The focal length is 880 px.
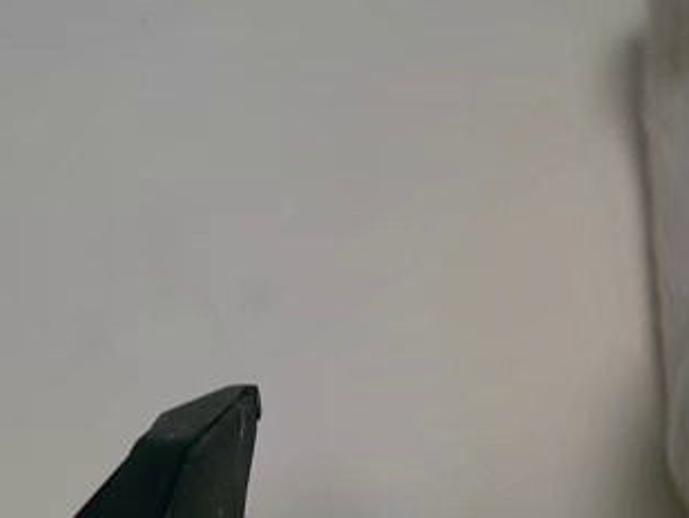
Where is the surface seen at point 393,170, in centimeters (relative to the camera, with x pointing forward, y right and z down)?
(27.3, 1.5, -2.6)

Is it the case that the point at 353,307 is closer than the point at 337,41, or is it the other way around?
the point at 353,307

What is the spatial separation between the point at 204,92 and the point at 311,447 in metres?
0.171

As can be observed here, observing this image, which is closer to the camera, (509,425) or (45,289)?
(509,425)

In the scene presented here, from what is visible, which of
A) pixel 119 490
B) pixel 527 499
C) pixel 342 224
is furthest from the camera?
pixel 342 224

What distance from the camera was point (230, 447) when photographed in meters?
0.107

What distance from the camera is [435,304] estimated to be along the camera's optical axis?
228 millimetres

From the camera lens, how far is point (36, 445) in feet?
0.741

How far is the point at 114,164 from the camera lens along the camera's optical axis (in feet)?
1.021

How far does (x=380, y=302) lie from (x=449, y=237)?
0.095ft

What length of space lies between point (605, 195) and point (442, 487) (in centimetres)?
10.2

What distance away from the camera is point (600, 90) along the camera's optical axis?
278 mm

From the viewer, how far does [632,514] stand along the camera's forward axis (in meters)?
0.171

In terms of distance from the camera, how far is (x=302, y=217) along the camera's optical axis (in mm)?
267

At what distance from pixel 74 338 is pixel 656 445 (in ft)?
0.525

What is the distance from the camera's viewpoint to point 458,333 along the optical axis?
21.8 centimetres

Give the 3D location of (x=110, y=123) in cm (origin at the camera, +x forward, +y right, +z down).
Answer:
(33.1, -8.4, -4.8)

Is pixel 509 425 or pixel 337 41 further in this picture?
pixel 337 41

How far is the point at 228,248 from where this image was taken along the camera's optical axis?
0.264 metres

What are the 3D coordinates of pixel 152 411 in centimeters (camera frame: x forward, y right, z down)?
(22.4, -4.8, 3.9)

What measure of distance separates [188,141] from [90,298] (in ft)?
0.241

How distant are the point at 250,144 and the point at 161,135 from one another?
37mm

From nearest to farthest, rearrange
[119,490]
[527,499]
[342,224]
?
[119,490] → [527,499] → [342,224]
